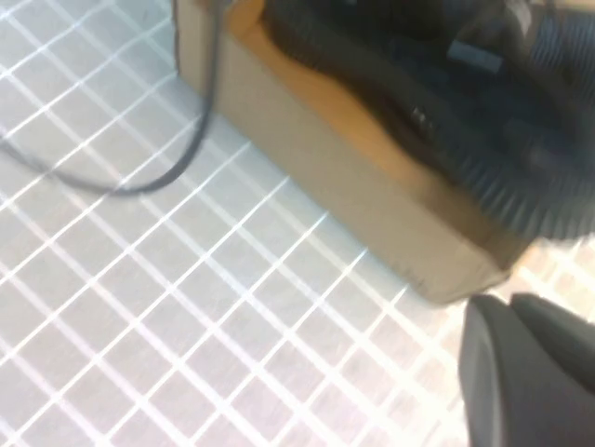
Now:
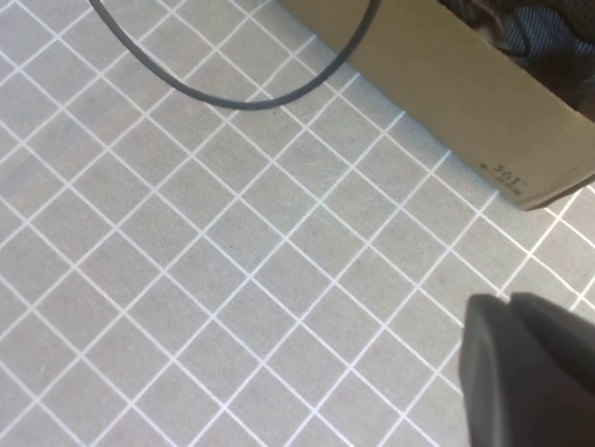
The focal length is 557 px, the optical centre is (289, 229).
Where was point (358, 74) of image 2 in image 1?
[287, 176]
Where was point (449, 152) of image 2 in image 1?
[365, 250]
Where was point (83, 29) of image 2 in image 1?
[33, 126]
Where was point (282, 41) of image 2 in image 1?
[219, 143]
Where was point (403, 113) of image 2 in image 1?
[326, 212]
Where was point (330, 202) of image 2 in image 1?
[257, 293]
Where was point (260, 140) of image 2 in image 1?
[195, 234]
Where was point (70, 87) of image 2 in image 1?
[17, 180]
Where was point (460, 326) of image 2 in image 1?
[370, 411]
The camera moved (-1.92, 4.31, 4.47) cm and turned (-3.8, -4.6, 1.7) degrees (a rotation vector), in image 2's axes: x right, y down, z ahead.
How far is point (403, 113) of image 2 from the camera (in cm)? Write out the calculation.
In image 1: (326, 212)
Lens distortion: small
Corrected for the turn = (326, 212) rotated by (3.8, 4.6, -1.7) degrees = (370, 173)
Shift in y = 173 - 113 = 60 px
Pixels from centre = 173 - 229 = -56 px
Depth = (focal length × move down - pixels from centre × move ahead) / shift = (557 × 4.31 - (-56) × 4.47) / 60 = (2400.67 - (-250.32)) / 60 = 2650.99 / 60 = 44.2 cm
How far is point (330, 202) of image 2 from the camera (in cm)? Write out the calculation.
In image 1: (257, 293)
Lens distortion: small
Corrected for the turn = (257, 293) rotated by (3.8, 4.6, -1.7) degrees = (303, 256)
Shift in y = 256 - 202 = 54 px
Pixels from centre = 256 - 229 = 27 px
Depth = (focal length × move down - pixels from centre × move ahead) / shift = (557 × 4.31 - 27 × 4.47) / 54 = (2400.67 - 120.69) / 54 = 2279.98 / 54 = 42.2 cm
